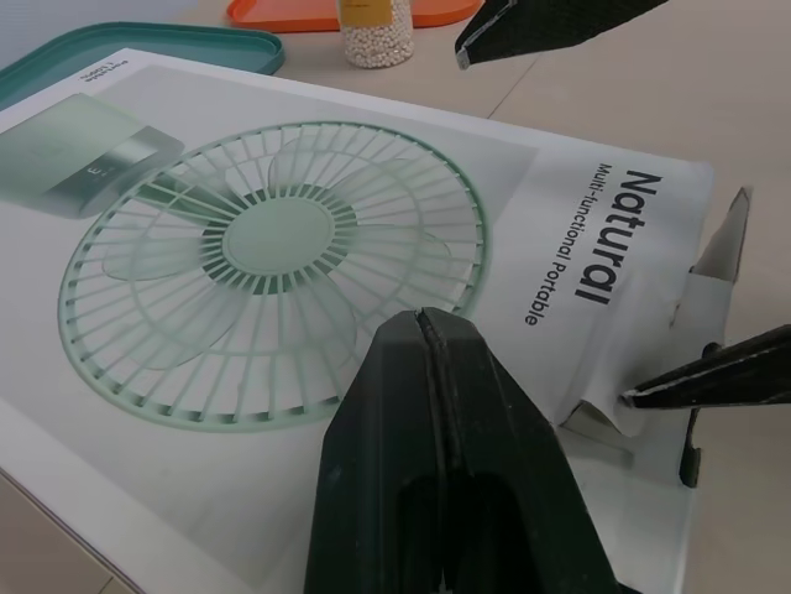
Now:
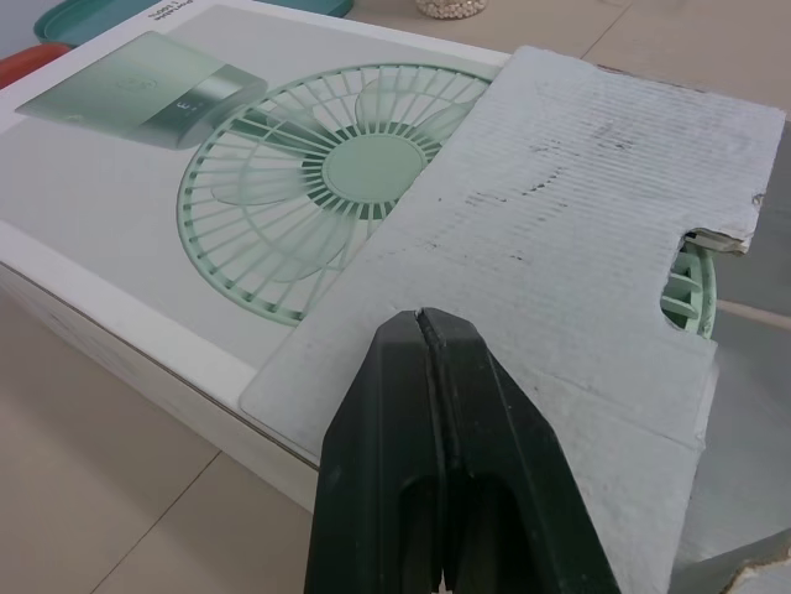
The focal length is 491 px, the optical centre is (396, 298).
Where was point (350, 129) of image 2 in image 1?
[260, 193]
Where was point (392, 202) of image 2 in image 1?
[291, 274]
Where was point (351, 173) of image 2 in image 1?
[253, 242]
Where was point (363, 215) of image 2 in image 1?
[258, 290]
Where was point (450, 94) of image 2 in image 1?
[369, 153]
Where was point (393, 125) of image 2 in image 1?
[305, 188]
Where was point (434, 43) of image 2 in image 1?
[360, 100]
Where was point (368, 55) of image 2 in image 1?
[292, 113]
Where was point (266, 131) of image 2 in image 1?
[172, 197]
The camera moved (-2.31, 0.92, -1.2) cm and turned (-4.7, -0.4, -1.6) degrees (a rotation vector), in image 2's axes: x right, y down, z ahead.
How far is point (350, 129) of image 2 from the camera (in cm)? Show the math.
Same point in image 1: (260, 193)
Lens distortion: small
With the camera's turn undone = (260, 193) rotated by (4.7, 0.4, 1.6) degrees = (264, 146)
Parallax in x = 264 - 350 = -86 px
Pixels from centre = 264 - 396 = -132 px
Depth = (focal length · move right - pixels from centre · move ahead) / parallax = (491 · (-2.31) - (-132) · (-1.2)) / (-86) = (-1134.21 - 158.4) / (-86) = -1292.61 / (-86) = 15.0 cm
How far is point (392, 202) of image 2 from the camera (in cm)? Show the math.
Same point in image 1: (291, 274)
Lens distortion: small
With the camera's turn undone = (291, 274) rotated by (4.7, 0.4, 1.6) degrees = (295, 231)
Parallax in x = 295 - 392 = -97 px
Pixels from centre = 295 - 396 = -101 px
Depth = (focal length · move right - pixels from centre · move ahead) / parallax = (491 · (-2.31) - (-101) · (-1.2)) / (-97) = (-1134.21 - 121.2) / (-97) = -1255.41 / (-97) = 12.9 cm
